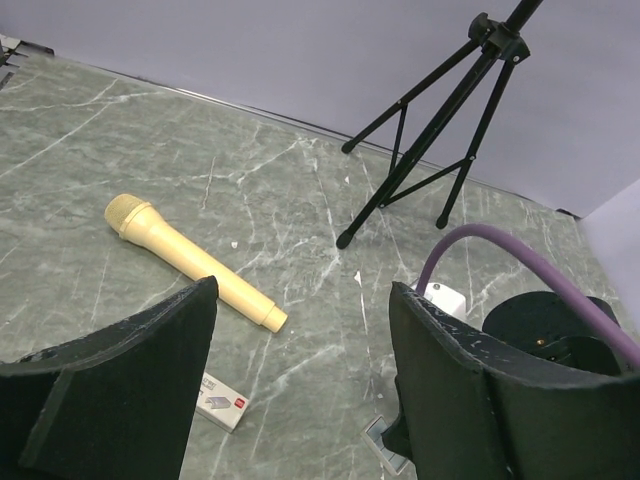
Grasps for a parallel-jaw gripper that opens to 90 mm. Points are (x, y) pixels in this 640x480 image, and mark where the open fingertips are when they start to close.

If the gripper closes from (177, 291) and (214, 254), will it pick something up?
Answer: Yes

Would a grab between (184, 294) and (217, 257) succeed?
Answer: Yes

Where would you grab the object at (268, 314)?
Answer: [[170, 289], [210, 248]]

